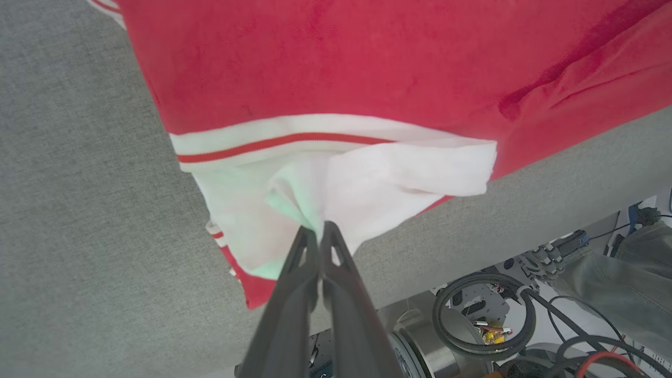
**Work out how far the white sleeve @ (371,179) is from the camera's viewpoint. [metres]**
0.16 m

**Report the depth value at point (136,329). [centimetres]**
18 cm

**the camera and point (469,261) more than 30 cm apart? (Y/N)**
N

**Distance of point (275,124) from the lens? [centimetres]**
14 cm

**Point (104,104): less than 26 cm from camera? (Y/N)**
Y

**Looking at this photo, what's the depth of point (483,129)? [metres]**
0.19 m

